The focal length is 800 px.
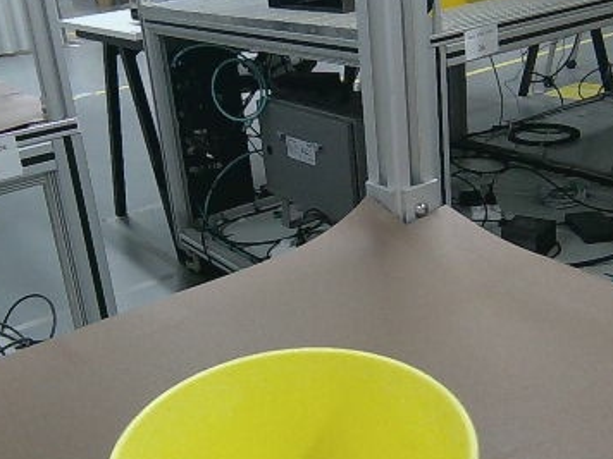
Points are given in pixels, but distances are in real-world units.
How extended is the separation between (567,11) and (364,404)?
1433 mm

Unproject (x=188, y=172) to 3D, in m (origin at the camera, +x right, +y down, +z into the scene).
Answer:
(-0.366, -0.177, 2.477)

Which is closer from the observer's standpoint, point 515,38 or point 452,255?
point 452,255

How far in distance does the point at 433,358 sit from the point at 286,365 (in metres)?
0.17

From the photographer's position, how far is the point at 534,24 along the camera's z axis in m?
1.44

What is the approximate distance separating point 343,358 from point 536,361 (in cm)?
17.3

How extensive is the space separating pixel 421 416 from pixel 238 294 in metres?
0.25

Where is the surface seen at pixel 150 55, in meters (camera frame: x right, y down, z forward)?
(-0.442, -0.494, 2.251)

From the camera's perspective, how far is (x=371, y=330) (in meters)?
0.39

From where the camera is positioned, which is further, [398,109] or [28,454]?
[398,109]

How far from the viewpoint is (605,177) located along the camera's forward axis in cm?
250.5

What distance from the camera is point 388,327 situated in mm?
386

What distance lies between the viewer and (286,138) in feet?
7.43

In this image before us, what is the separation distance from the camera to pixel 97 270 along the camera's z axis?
1.07m

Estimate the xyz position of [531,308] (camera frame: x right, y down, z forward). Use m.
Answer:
(0.109, 0.038, 0.390)

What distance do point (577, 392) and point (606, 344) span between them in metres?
0.04

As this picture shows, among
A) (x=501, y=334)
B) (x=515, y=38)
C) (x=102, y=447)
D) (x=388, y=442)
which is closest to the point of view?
(x=388, y=442)

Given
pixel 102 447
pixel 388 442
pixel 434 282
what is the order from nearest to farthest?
pixel 388 442 → pixel 102 447 → pixel 434 282

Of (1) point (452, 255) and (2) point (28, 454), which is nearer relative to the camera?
(2) point (28, 454)

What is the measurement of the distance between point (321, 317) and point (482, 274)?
0.09 m

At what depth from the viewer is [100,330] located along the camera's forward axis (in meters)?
0.41

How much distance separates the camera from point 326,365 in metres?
0.21

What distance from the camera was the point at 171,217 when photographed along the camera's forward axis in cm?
252.3
